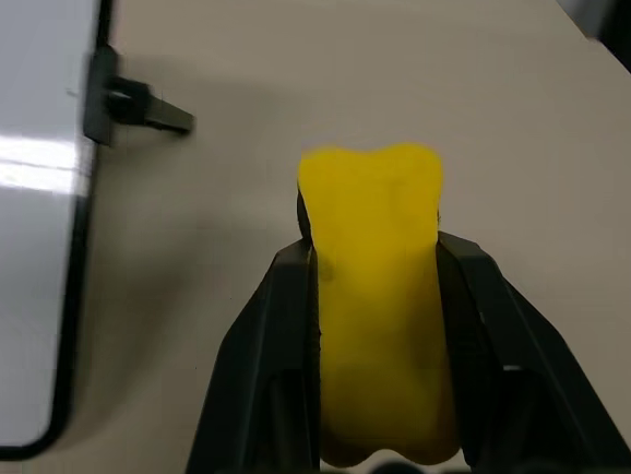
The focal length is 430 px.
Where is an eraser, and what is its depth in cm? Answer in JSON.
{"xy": [374, 311], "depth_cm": 8.4}
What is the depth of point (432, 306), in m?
0.084
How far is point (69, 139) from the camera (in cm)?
15.0
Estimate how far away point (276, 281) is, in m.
0.075
